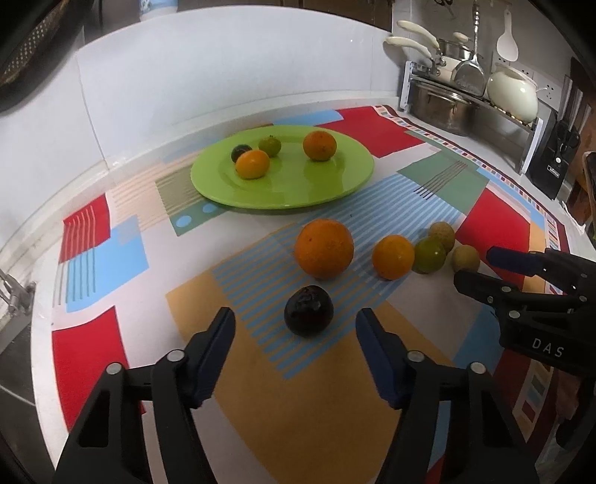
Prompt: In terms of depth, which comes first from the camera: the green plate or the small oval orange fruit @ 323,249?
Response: the small oval orange fruit

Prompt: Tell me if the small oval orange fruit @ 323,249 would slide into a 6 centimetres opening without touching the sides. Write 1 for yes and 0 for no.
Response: 1

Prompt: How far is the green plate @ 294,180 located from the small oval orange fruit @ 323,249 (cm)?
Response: approx. 13 centimetres

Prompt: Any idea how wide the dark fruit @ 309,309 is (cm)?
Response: approx. 3 centimetres

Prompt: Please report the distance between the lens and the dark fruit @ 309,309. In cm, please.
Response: approx. 12 centimetres

